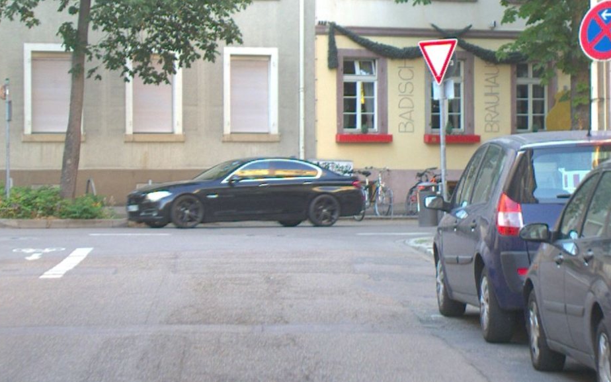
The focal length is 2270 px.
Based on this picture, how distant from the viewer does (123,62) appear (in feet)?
177

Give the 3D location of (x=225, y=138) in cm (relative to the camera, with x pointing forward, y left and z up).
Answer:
(5484, 192, 128)

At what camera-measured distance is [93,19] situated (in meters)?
53.4

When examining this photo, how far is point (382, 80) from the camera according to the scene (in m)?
56.8

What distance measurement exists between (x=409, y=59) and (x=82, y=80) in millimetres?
8566

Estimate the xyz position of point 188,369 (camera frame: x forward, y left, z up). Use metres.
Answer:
(15.41, 0.79, -1.21)

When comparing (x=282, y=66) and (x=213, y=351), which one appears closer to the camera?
(x=213, y=351)

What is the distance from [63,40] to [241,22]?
6.08m

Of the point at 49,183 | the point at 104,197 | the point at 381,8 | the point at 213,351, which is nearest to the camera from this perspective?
the point at 213,351

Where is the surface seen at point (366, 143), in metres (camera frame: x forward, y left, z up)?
(56.43, -1.51, 1.17)

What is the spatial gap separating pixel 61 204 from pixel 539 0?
1698cm

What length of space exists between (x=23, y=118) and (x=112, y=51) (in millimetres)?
2689

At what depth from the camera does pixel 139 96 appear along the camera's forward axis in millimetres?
53936

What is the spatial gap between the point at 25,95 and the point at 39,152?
21.6 feet

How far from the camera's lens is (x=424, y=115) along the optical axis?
5706 centimetres

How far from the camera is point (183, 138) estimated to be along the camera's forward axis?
5438 cm

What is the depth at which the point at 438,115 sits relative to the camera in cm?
5718

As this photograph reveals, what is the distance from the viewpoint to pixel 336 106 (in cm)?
5607

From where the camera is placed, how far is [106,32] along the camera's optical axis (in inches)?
1875

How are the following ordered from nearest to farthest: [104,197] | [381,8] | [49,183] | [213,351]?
[213,351] → [104,197] → [49,183] → [381,8]

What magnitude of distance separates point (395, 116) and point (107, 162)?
25.4ft

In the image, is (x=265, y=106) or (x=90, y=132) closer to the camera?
(x=90, y=132)
